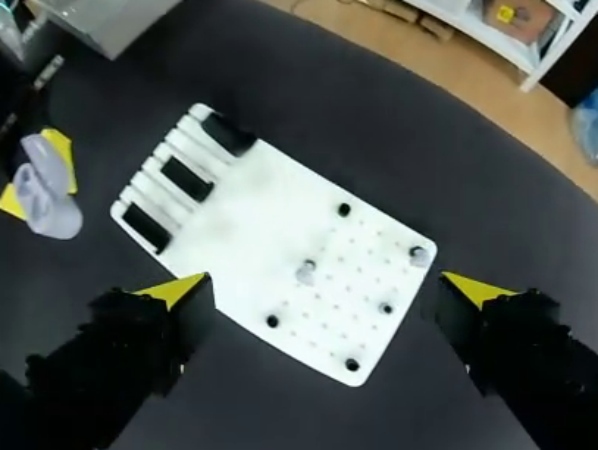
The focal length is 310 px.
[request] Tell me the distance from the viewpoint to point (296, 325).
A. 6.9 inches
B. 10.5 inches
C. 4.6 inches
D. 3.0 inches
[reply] B
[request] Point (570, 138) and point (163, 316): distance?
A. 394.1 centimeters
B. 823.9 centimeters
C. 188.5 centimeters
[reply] C
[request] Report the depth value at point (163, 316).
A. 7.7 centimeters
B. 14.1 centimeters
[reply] A
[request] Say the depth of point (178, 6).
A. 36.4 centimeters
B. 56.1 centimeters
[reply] A
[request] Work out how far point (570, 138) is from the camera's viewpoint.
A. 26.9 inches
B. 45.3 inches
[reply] B
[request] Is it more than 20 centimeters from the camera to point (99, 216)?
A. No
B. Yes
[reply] B
